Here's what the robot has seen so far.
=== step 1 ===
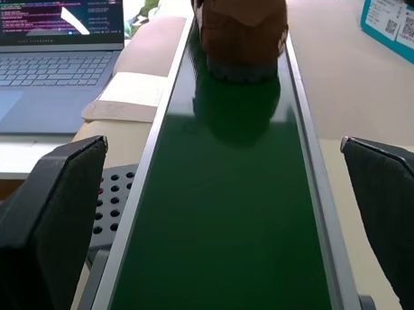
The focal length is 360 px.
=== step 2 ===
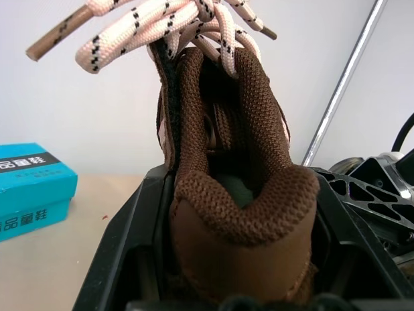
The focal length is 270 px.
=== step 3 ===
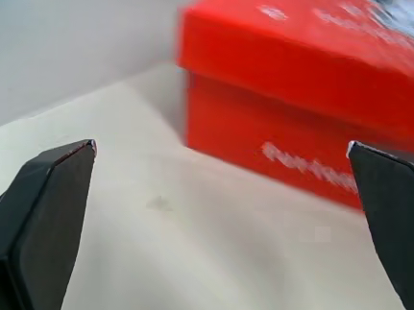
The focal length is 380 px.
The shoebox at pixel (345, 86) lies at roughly 15.2 centimeters from the camera.
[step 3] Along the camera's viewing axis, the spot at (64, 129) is 21.8 centimeters out.
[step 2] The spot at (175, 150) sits 8.0 centimeters from the camera.
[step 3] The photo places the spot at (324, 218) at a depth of 18.4 centimeters.
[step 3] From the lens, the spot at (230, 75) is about 17.3 centimeters away.
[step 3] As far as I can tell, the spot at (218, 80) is 17.7 centimeters from the camera.
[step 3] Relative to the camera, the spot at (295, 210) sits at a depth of 18.6 centimeters.
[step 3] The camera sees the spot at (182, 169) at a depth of 20.3 centimeters.
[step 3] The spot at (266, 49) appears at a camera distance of 16.0 centimeters.
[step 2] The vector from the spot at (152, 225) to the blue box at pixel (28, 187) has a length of 37.4 centimeters.
